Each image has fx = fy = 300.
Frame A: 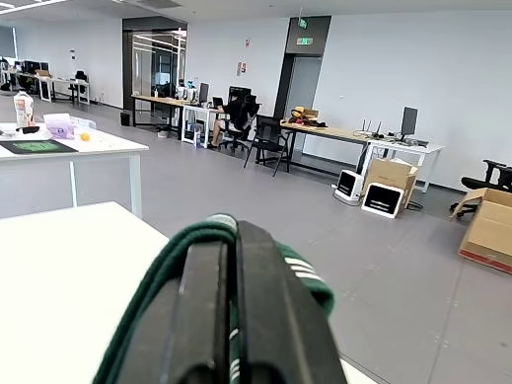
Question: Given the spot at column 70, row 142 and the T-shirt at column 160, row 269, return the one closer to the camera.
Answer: T-shirt at column 160, row 269

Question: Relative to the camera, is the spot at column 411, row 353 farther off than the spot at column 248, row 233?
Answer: Yes

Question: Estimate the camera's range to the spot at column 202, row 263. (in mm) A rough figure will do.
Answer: 73

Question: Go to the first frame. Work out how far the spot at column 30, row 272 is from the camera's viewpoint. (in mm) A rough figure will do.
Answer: 500

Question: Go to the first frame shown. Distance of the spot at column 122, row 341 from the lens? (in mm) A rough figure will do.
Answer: 74

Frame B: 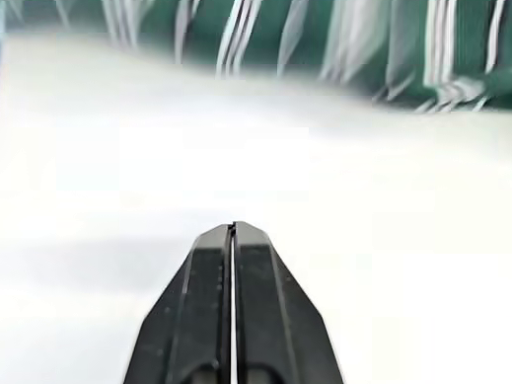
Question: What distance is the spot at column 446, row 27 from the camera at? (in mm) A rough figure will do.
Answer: 165

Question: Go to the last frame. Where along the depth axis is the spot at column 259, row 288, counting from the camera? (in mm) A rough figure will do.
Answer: 65

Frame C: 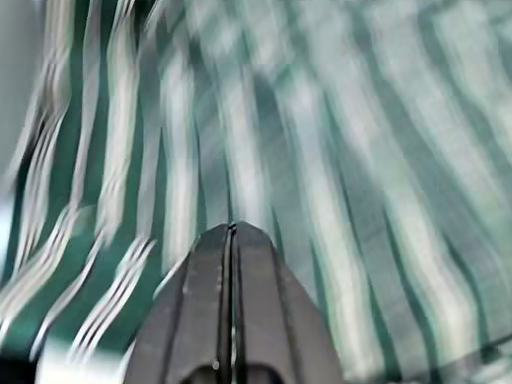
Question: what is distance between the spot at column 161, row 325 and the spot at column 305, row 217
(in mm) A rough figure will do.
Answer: 120

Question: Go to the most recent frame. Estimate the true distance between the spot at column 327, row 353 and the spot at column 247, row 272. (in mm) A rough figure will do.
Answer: 23

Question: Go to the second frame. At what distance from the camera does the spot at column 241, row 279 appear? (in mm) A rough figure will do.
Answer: 67

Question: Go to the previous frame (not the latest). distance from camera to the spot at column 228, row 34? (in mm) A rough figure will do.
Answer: 173

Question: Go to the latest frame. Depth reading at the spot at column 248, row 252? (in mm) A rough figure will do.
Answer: 76

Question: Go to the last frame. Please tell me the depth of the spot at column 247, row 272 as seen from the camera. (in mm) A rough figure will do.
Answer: 70

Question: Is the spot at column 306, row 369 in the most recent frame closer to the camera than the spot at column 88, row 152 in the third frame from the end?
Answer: Yes

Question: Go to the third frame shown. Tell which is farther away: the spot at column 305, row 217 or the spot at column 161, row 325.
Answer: spot at column 305, row 217

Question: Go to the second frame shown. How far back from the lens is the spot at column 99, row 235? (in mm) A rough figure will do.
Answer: 165

